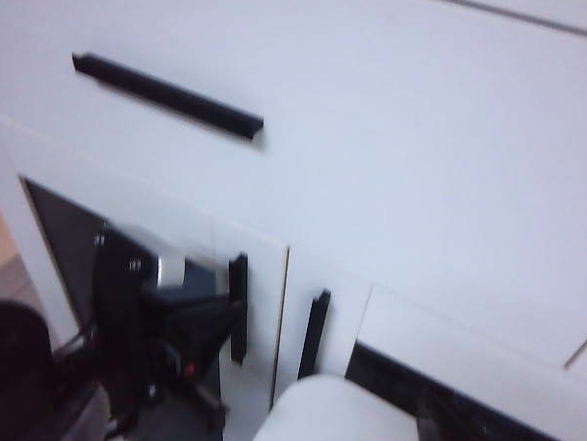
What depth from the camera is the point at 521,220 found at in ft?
0.773

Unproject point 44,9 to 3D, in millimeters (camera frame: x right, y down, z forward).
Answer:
(-176, -149, 320)

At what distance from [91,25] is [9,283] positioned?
4.475 ft

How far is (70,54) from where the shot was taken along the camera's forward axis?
0.334 metres

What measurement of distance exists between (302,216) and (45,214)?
347 mm

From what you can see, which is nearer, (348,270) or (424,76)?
(424,76)

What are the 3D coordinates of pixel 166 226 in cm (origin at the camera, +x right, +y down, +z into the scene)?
(-11.4, 0.6, 40.4)

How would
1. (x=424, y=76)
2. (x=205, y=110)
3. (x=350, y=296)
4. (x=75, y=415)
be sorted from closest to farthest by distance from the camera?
(x=75, y=415), (x=424, y=76), (x=205, y=110), (x=350, y=296)

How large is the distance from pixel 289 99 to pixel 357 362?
0.773 feet

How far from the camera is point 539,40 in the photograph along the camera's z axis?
186mm

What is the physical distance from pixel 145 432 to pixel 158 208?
2.094 ft

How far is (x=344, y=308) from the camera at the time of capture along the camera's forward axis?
35.1 cm

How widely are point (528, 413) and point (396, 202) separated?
190 millimetres

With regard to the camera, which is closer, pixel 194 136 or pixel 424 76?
pixel 424 76

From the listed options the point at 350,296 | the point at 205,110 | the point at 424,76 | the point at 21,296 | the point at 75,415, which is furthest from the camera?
the point at 21,296

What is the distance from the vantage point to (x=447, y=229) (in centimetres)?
26.1

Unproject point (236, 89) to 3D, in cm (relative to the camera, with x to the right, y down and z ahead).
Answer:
(-3.5, -8.1, 27.8)

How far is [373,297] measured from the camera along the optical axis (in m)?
0.327

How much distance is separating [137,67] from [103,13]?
0.037 meters

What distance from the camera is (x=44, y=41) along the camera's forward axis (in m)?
0.340

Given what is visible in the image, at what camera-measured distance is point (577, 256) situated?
0.761ft

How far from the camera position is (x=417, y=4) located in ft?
0.661

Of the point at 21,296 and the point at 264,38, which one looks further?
the point at 21,296
